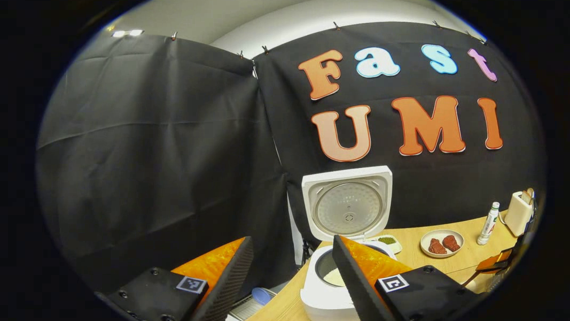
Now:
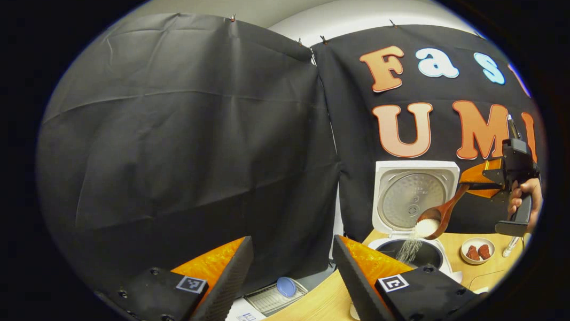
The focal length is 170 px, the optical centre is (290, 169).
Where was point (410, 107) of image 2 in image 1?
[347, 111]
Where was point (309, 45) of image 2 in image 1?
[251, 57]
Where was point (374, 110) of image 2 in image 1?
[313, 118]
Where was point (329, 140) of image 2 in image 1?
[271, 153]
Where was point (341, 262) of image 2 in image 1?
on the gripper
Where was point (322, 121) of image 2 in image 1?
[262, 134]
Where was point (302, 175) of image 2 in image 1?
[247, 191]
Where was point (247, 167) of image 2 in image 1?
[188, 191]
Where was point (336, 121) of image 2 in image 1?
[277, 133]
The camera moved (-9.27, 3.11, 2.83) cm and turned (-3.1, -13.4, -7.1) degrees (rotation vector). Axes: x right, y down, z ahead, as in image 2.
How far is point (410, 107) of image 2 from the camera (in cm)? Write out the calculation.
Same point in image 1: (347, 111)
Lens distortion: too large to triangulate
Estimated depth ≈ 66.7 cm
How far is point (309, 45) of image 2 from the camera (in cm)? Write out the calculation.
Same point in image 1: (251, 57)
Lens distortion: too large to triangulate
Estimated depth ≈ 106.1 cm
